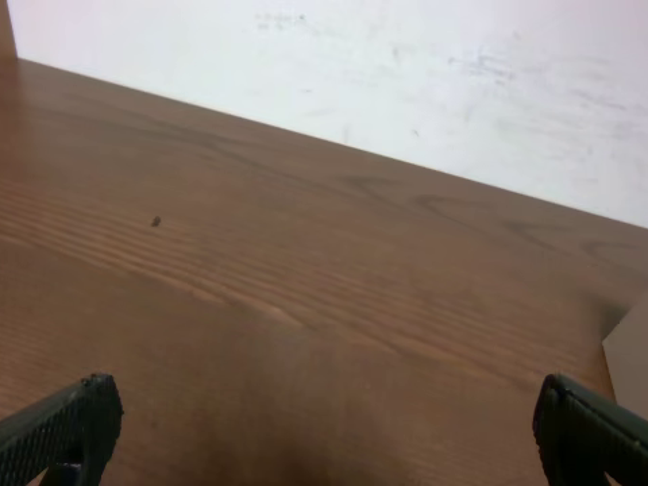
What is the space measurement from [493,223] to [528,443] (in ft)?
0.958

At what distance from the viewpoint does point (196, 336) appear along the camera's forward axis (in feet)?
0.996

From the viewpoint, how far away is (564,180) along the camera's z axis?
591 mm

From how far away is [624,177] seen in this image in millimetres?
574

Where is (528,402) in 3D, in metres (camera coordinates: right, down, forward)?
(0.148, 0.116, 0.317)

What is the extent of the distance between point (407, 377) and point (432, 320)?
0.069m

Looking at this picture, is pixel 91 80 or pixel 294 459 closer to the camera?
pixel 294 459

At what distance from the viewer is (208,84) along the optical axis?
61.1 cm

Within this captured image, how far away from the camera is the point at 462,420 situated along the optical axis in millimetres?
294

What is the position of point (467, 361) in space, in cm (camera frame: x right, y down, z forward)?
(11.1, 9.1, 33.8)

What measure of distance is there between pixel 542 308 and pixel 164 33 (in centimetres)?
56.8

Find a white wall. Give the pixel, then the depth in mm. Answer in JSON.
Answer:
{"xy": [425, 81], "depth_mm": 554}

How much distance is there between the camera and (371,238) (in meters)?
0.448

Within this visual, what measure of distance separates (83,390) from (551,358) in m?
0.366

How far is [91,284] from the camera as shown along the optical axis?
1.053 feet

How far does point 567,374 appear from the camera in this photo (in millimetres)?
348

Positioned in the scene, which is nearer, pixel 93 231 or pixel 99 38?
pixel 93 231

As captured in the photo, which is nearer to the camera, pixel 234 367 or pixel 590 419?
pixel 590 419
